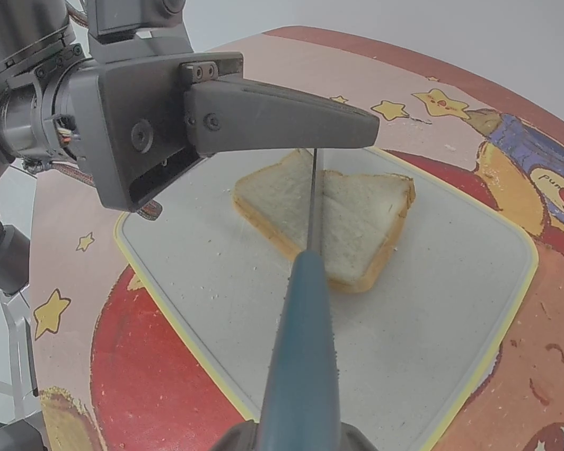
What's the z-distance of the bread at (350, 219) from the camera?
about 15.7 cm
By how much does the camera's distance to point (527, 190) exceed its distance to point (423, 376)?
about 7.4 cm
Give the 3D distance separating the bread at (350, 219) and point (423, 376).
about 9.2 cm
distance point (107, 288) and point (143, 438)
about 10.8 cm
Report the depth value at point (474, 181).
about 19.1 cm
Depth to point (210, 294), please.
about 15.4 cm
